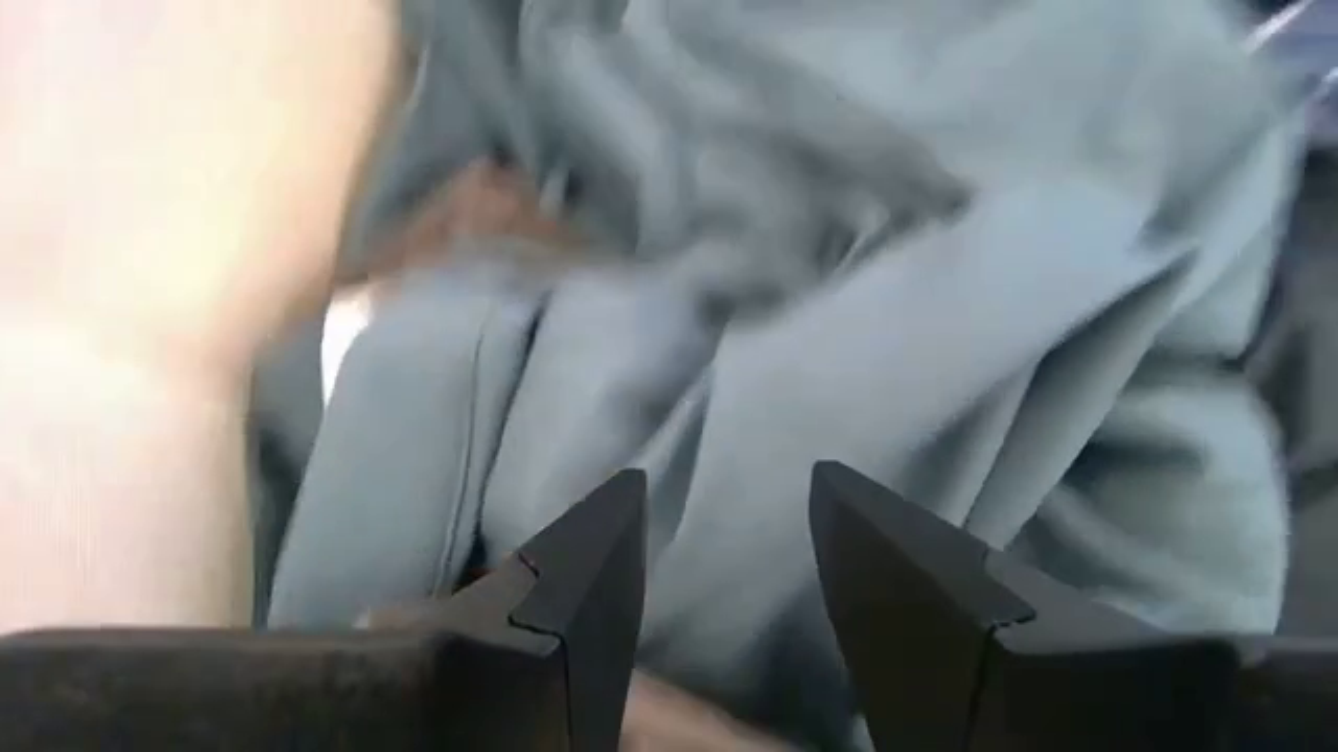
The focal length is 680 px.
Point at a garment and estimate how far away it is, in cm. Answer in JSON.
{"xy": [977, 247], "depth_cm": 13.7}
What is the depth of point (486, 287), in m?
0.162
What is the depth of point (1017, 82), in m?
0.171
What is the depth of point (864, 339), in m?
0.136
